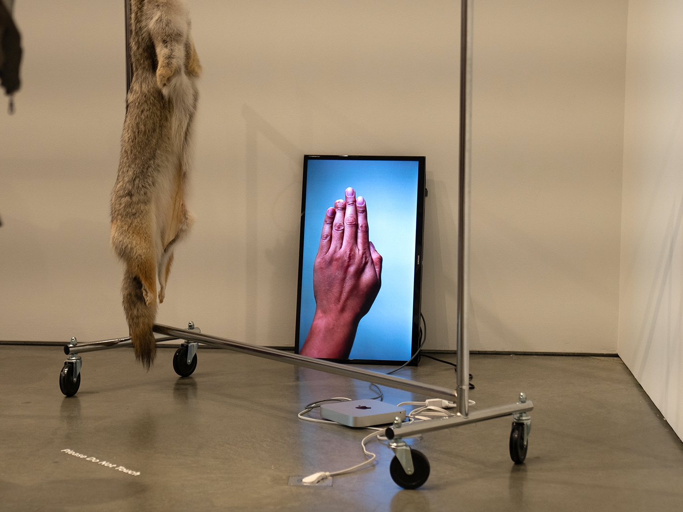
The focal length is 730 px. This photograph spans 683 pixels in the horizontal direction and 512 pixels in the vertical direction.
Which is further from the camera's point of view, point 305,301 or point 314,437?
point 305,301

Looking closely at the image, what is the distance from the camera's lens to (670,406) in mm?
2834

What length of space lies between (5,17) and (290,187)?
9.64ft

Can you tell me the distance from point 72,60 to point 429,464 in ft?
11.2

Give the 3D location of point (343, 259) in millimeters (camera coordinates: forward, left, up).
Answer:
(4098, -12, -17)

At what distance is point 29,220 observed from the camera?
14.7 feet

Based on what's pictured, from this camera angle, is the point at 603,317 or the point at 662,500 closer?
the point at 662,500

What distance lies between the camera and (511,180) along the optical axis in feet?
13.6

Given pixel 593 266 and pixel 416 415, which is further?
pixel 593 266

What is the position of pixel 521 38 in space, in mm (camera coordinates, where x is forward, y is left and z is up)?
(4114, -1021, 1239)

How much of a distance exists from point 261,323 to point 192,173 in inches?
45.0

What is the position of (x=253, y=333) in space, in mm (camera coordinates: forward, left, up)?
(4368, 525, -468)

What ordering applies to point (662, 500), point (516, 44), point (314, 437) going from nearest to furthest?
point (662, 500) < point (314, 437) < point (516, 44)

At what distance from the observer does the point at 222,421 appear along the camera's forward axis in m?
2.95

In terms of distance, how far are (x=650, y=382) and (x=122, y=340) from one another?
2483 mm

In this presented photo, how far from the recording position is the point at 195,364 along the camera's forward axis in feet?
12.2

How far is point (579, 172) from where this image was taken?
411cm

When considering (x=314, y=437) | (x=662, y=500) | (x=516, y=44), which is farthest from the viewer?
(x=516, y=44)

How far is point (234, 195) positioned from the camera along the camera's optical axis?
4.35m

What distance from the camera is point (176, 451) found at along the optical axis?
2.59 metres

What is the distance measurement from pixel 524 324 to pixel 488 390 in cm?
92

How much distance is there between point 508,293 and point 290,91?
174 centimetres

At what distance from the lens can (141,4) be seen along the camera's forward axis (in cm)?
313
